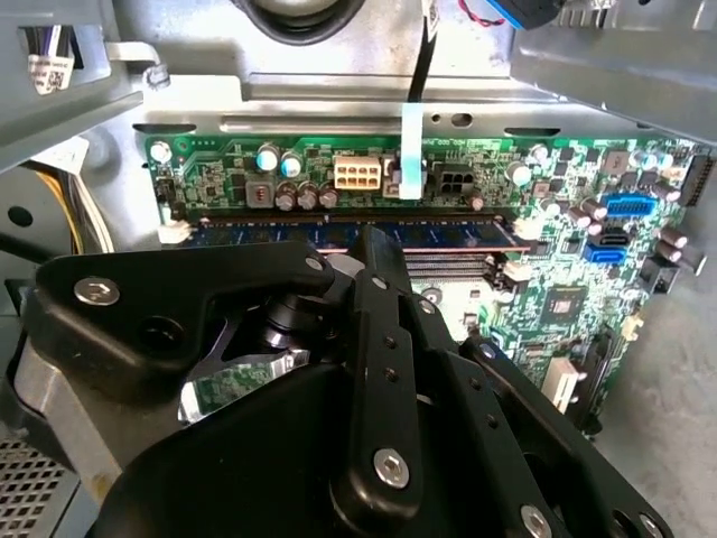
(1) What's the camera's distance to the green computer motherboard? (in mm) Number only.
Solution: 217
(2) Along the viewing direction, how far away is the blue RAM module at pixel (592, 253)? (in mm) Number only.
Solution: 211
